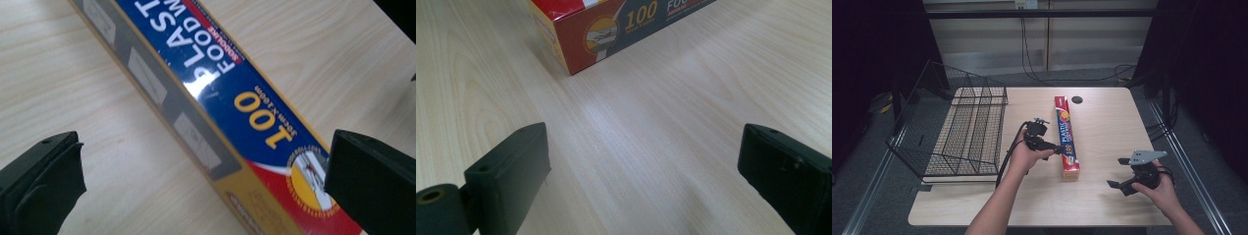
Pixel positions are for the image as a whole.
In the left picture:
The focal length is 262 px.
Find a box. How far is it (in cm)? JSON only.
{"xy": [212, 118], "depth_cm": 13.5}
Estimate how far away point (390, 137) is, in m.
0.249
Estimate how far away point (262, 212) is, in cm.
14.3
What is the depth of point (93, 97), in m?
0.176
